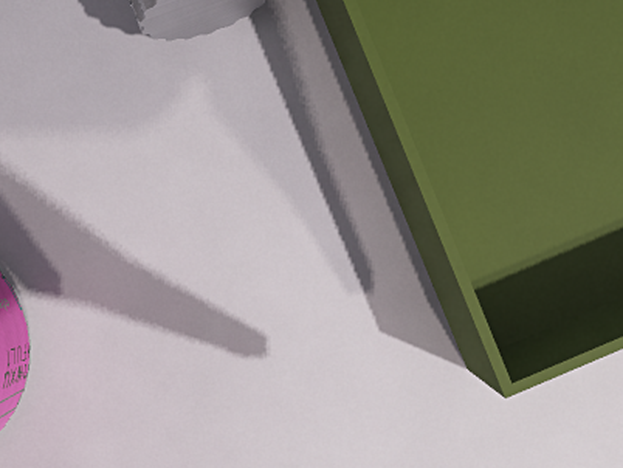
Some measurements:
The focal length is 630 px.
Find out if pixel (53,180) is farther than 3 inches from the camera Yep.
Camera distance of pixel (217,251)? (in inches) Roughly 7.5 inches.
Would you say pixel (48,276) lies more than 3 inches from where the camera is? Yep.
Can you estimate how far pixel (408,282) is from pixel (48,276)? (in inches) Roughly 4.3 inches.
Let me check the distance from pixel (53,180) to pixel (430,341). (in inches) Roughly 4.9 inches.
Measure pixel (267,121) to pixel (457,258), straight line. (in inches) Roughly 2.9 inches.
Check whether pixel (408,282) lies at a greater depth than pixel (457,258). Yep.
